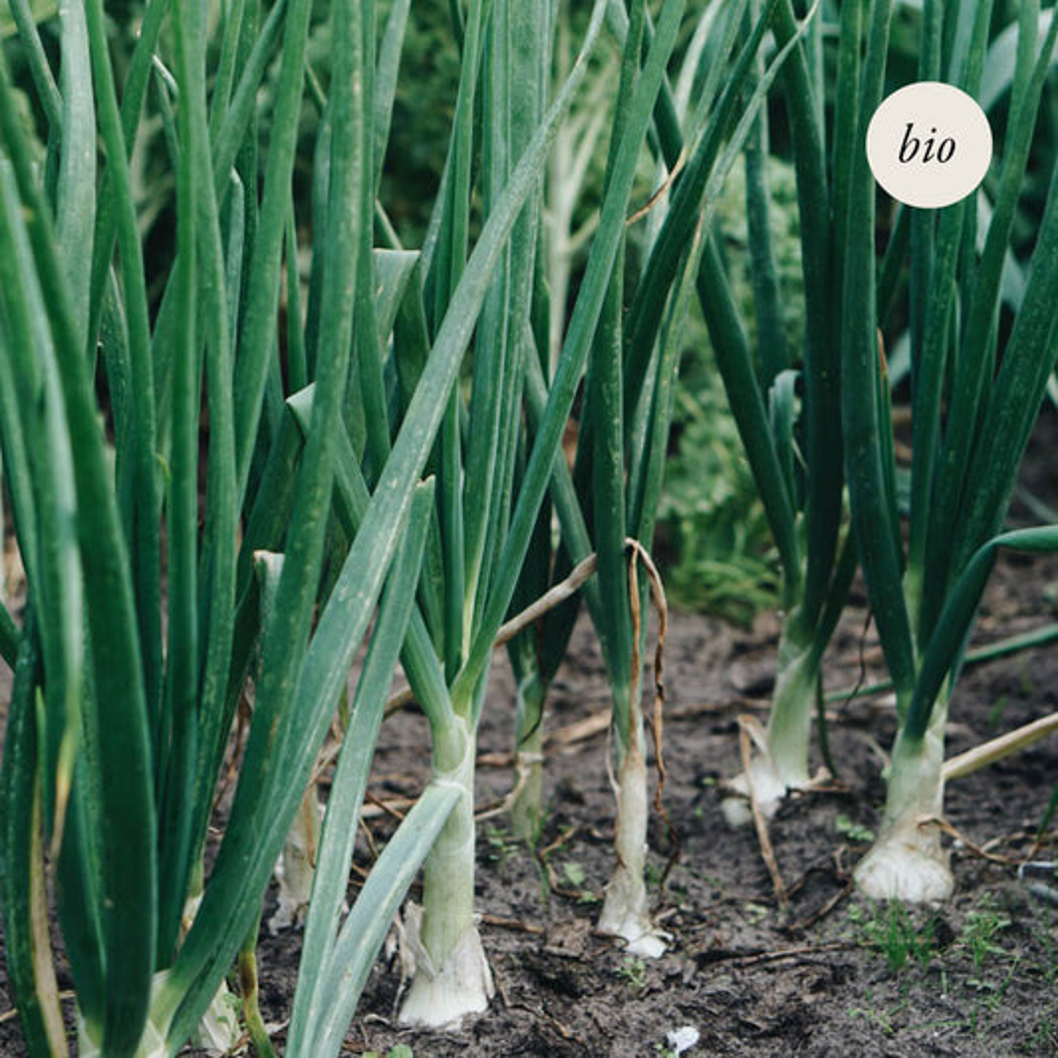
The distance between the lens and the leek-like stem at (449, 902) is 863 millimetres.
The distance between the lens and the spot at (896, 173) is 908 millimetres.
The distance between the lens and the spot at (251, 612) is 796 millimetres.
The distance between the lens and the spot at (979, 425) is 956 millimetres.
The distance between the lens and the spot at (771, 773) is 1100 millimetres.
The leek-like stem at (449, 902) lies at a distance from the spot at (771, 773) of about 290 millimetres.
